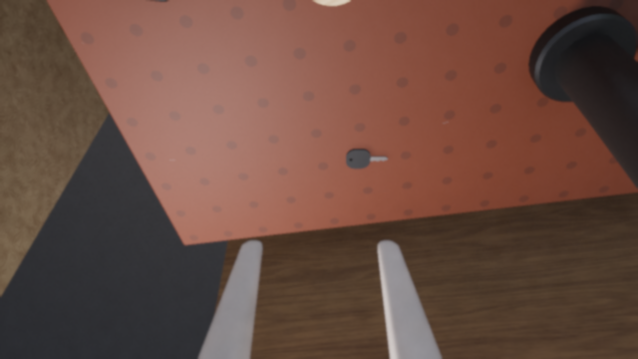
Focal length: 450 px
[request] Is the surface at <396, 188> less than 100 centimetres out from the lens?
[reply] yes
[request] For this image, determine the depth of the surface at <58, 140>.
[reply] 78.4 centimetres
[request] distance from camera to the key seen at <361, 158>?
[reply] 51.8 centimetres
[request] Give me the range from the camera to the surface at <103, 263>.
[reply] 169.5 centimetres
